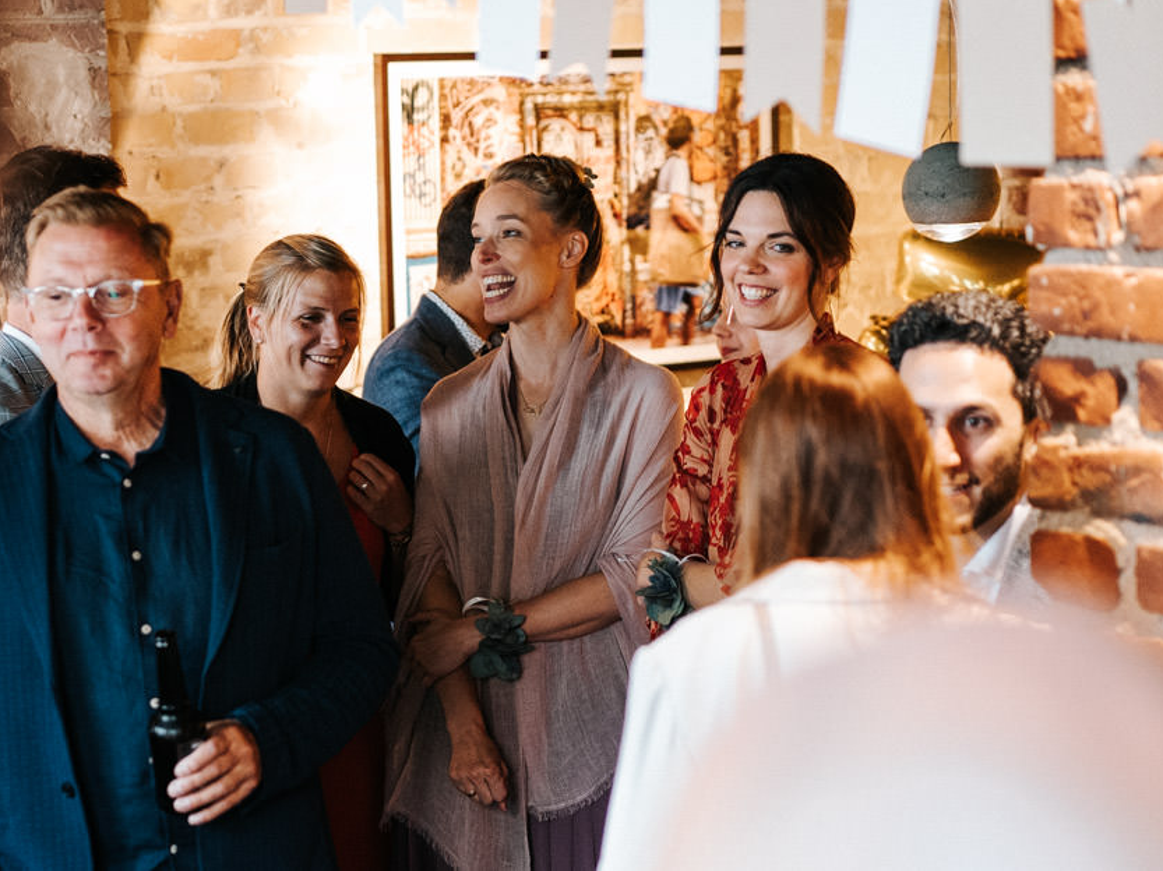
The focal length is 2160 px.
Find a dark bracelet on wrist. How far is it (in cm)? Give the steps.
Pixel: (499, 641)
Endpoints: (497, 599), (499, 679)
Apparent span = √((499 − 497)² + (679 − 599)²) = 80 px
Physical span ≈ 10.4 cm
Distance = focal length × physical span ÷ apparent span = 2160 × 10.4 ÷ 80 = 280.8 cm
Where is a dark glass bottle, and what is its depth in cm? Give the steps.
Pixel: (172, 718)
Endpoints: (169, 811), (173, 633)
Apparent span = √((173 − 169)² + (811 − 633)²) = 178 px
Physical span ≈ 18.4 cm
Distance = focal length × physical span ÷ apparent span = 2160 × 18.4 ÷ 178 = 223.3 cm
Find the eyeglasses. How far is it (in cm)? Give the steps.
Pixel: (98, 298)
Endpoints: (27, 303), (166, 281)
Apparent span = √((166 − 27)² + (303 − 281)²) = 141 px
Physical span ≈ 14.8 cm
Distance = focal length × physical span ÷ apparent span = 2160 × 14.8 ÷ 141 = 226.7 cm
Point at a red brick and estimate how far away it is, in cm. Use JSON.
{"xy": [1105, 302], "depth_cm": 186.4}
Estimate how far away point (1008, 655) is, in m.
1.546
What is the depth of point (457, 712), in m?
2.844
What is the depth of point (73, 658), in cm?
221.8
